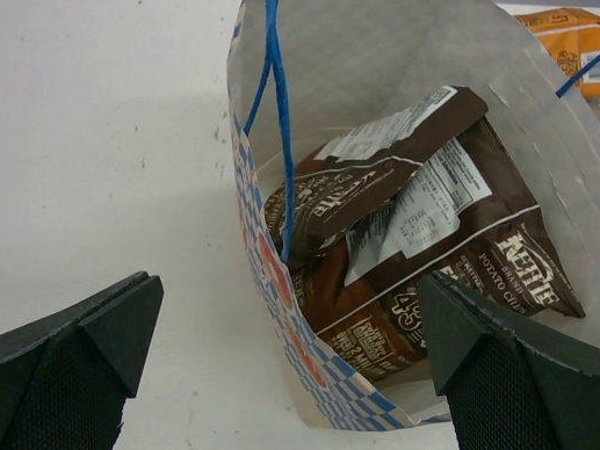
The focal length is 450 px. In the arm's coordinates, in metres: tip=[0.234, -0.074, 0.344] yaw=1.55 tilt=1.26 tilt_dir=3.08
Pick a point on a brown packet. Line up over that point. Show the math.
Brown packet: pixel (360, 169)
Going straight down, the gripper lands at: (253, 388)
Gap right in the picture: about 0.061 m
Gap up in the picture: about 0.129 m
Picture right, in the arm's axes = (cos(yaw), sin(yaw)) = (cos(1.55), sin(1.55)) = (0.021, 1.000)
Picture up, in the arm's axes = (-sin(yaw), cos(yaw)) = (-1.000, 0.021)
Move = gap right * picture right + gap up * picture up = 0.061 * (0.021, 1.000) + 0.129 * (-1.000, 0.021) = (-0.128, 0.064) m
Goal = tip + move = (0.234, -0.074) + (-0.128, 0.064) = (0.106, -0.010) m
Length of the move = sqrt((-0.128)^2 + 0.064^2) = 0.143 m
Lined up before moving (within 0.02 m)? 0.143 >= 0.02, so no
